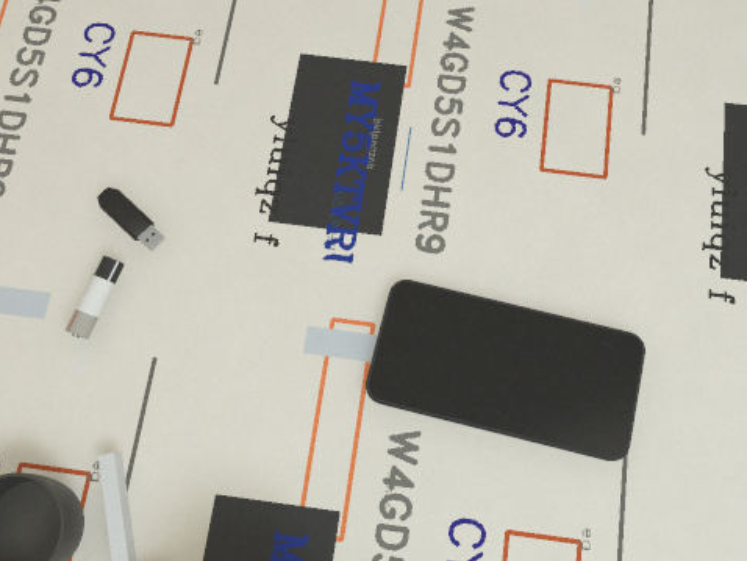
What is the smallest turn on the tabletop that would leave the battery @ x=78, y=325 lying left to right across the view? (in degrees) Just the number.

68

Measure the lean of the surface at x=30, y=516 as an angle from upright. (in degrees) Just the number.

90

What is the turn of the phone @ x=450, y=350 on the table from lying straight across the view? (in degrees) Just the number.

15

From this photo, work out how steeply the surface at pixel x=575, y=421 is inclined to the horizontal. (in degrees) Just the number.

0

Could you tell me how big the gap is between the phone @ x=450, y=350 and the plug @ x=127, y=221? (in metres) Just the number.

0.146

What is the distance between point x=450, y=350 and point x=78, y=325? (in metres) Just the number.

0.223

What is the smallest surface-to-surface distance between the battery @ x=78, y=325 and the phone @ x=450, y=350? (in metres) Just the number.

0.164

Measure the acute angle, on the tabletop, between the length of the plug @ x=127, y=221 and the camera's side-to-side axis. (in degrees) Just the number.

43

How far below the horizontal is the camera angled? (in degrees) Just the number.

77

